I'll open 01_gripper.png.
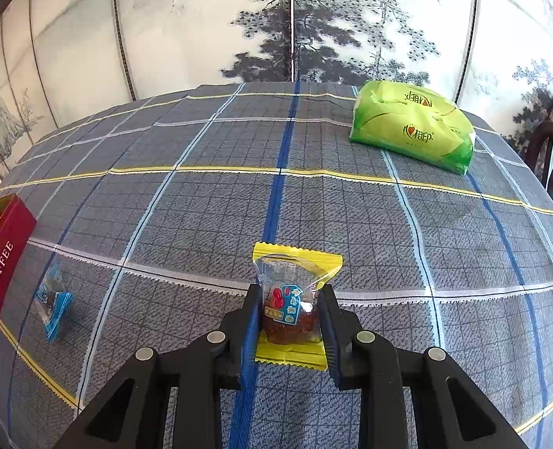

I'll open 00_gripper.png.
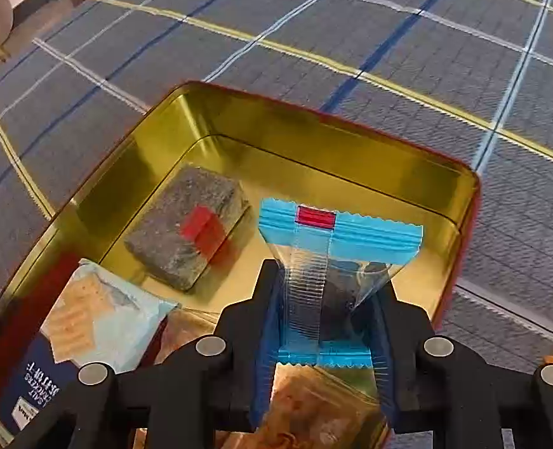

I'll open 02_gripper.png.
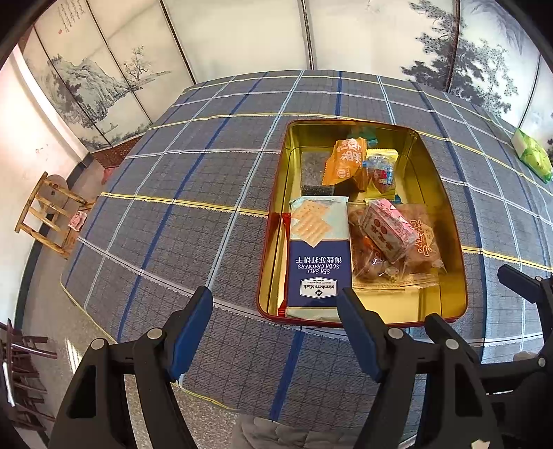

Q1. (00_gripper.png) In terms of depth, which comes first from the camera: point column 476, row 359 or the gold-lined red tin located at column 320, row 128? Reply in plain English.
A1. Point column 476, row 359 is closer to the camera.

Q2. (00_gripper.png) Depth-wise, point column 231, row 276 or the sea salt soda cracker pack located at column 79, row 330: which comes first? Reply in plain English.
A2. The sea salt soda cracker pack located at column 79, row 330.

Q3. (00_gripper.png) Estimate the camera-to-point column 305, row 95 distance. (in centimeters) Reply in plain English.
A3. Depth: 26.1cm.

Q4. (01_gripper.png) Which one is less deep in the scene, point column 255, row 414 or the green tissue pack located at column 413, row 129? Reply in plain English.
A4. Point column 255, row 414 is nearer.

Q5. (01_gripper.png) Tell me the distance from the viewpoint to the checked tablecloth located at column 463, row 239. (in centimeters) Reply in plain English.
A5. The checked tablecloth located at column 463, row 239 sits about 14.6cm away.

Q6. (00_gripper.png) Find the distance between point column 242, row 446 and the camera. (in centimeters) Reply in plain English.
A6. Around 13.6cm.

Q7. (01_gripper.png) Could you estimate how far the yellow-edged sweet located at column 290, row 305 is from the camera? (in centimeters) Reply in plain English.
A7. The yellow-edged sweet located at column 290, row 305 sits about 9.6cm away.

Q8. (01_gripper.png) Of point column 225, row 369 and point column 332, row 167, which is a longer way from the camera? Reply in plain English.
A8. It would be point column 332, row 167.

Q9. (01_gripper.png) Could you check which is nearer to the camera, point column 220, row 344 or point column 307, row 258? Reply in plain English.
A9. It's point column 220, row 344.

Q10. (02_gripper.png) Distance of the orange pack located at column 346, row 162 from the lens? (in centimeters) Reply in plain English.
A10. 20.8cm, roughly.

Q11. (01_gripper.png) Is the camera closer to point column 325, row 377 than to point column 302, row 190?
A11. Yes.

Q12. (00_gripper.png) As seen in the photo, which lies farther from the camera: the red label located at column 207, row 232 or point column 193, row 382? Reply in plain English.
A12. The red label located at column 207, row 232 is the more distant one.

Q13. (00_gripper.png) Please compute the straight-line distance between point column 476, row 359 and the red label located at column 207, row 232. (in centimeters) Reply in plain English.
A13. The distance is about 14.5cm.

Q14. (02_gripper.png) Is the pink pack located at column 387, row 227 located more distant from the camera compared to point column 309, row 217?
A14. No.

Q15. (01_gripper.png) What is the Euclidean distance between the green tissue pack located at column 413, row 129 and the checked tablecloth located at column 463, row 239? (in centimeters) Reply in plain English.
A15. It comes to 11.2cm.

